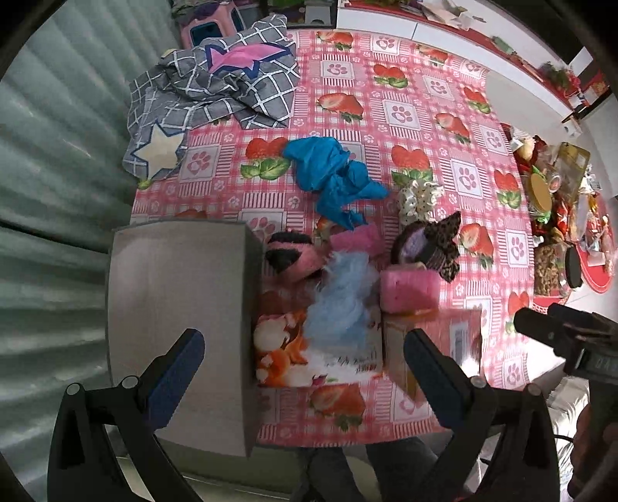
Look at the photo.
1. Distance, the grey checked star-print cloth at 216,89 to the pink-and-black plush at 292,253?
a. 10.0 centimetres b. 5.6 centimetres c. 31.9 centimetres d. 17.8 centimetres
c. 31.9 centimetres
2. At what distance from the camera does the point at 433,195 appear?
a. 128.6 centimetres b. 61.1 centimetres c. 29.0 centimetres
c. 29.0 centimetres
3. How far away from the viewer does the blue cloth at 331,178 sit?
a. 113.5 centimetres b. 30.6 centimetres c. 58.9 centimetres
b. 30.6 centimetres
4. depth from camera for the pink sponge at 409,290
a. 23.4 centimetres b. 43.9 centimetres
a. 23.4 centimetres
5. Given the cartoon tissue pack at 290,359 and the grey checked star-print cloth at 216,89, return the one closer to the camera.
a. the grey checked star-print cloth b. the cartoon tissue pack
b. the cartoon tissue pack
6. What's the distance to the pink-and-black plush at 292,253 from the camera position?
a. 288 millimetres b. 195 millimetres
a. 288 millimetres
